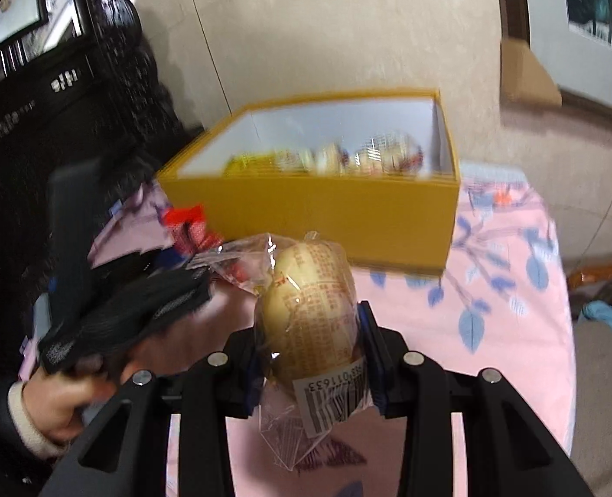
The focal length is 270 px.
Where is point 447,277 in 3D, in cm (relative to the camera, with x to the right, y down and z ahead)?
(14.1, 3.0, 23.9)

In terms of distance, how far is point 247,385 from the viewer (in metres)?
0.073

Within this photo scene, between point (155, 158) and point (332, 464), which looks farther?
point (155, 158)

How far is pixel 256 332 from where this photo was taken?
0.097 metres

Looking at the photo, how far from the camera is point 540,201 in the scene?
24.5cm

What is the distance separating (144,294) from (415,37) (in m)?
0.413

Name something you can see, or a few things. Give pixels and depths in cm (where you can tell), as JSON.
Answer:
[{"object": "clear wrapper", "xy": [311, 313]}, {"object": "box", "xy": [320, 214], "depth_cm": 22.7}]

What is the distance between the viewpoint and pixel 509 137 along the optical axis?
0.303 meters

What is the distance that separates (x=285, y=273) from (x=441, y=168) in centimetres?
33.7

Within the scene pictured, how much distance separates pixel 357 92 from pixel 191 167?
0.848 feet

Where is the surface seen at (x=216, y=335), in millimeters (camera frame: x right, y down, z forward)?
(-94, 91, 257)

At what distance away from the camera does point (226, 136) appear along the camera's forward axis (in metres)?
0.383

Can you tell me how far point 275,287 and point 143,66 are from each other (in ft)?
1.615

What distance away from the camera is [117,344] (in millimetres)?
106

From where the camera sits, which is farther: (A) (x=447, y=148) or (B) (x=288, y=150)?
(B) (x=288, y=150)

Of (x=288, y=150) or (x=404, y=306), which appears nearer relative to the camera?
(x=404, y=306)

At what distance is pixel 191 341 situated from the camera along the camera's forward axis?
10.10 inches

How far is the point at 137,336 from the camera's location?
11.4 cm
